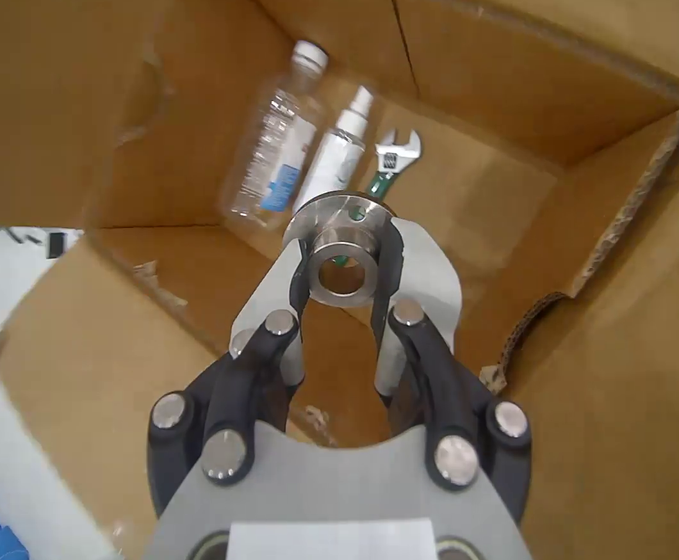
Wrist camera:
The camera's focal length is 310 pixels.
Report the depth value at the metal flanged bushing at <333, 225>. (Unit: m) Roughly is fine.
0.13 m

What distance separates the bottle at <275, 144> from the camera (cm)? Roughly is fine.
28 cm

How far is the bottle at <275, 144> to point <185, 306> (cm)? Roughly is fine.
16 cm

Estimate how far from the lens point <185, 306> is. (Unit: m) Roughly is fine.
0.23 m

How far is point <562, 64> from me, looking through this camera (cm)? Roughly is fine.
12 cm

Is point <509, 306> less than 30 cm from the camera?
Yes

